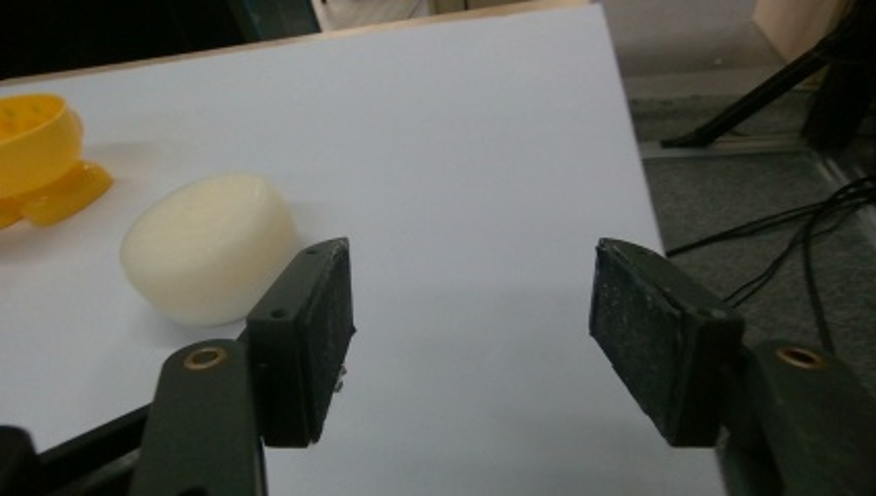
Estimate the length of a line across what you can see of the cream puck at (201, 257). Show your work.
Actual size: about 6.3 cm
Endpoints: (153, 306), (271, 188)
Apparent size = sqrt((271 - 153)^2 + (306 - 188)^2) = 167 px
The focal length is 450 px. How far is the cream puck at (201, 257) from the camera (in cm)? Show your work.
Depth = focal length * actual size / apparent size = 450 * 6.3 / 167 = 17.0 cm
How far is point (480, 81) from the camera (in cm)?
28.9
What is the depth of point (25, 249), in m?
0.256
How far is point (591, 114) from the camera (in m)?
0.235
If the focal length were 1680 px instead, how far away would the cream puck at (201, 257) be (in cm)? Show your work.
Depth = focal length * actual size / apparent size = 1680 * 6.3 / 167 = 63.4 cm
